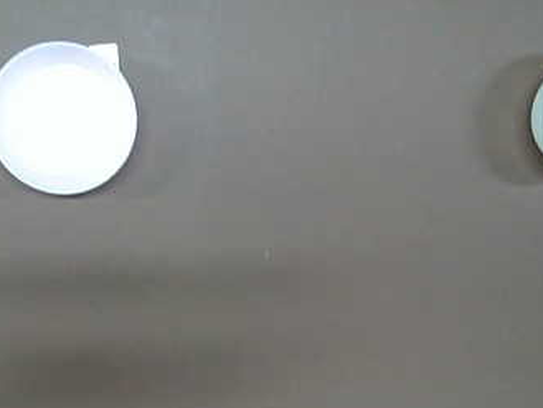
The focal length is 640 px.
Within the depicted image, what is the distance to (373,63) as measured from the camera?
59.8 cm

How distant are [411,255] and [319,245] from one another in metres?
0.090

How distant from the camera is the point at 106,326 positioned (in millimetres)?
564

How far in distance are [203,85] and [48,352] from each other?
0.277 metres

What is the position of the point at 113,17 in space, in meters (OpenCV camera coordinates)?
(-0.135, -0.158, 0.542)

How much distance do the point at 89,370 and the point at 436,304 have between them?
13.18 inches

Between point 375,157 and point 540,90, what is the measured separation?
164 mm

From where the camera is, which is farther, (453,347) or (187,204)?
(453,347)

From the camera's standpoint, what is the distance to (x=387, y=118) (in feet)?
1.989

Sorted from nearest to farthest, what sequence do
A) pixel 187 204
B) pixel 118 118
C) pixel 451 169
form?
pixel 118 118 → pixel 187 204 → pixel 451 169

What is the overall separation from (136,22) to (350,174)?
23.3 cm

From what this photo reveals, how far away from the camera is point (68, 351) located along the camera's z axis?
21.94 inches

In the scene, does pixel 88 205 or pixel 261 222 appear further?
pixel 261 222

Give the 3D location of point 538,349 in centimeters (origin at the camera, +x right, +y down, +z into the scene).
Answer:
(26.1, 14.5, 66.6)

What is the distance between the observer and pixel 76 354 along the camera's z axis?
0.559 m

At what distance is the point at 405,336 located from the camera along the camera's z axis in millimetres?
632

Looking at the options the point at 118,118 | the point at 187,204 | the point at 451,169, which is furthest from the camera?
the point at 451,169

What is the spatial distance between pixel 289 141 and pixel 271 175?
3.5 centimetres

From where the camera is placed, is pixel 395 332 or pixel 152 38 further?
pixel 395 332

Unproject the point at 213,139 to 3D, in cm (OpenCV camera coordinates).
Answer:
(-5.2, -5.6, 57.1)

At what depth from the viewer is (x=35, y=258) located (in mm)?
543

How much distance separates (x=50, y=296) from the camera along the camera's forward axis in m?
0.549

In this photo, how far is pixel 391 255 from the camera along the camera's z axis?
0.620 metres
